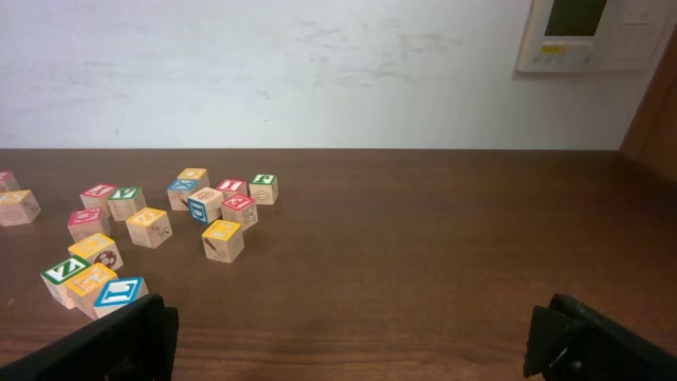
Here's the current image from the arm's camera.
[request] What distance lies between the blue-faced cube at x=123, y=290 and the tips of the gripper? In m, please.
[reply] Approx. 0.264 metres.
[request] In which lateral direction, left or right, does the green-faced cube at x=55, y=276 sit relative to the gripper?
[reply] Left.
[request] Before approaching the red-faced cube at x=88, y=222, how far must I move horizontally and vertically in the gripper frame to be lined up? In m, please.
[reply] Left 0.268 metres, down 0.113 metres.
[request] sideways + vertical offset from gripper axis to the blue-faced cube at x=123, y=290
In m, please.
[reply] Left 0.178 metres, down 0.123 metres.
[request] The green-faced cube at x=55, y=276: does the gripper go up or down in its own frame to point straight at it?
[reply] Down.
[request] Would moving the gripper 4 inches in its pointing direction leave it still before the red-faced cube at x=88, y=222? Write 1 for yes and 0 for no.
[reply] 1
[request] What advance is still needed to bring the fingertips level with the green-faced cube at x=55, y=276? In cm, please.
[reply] Approx. 16.5 centimetres.
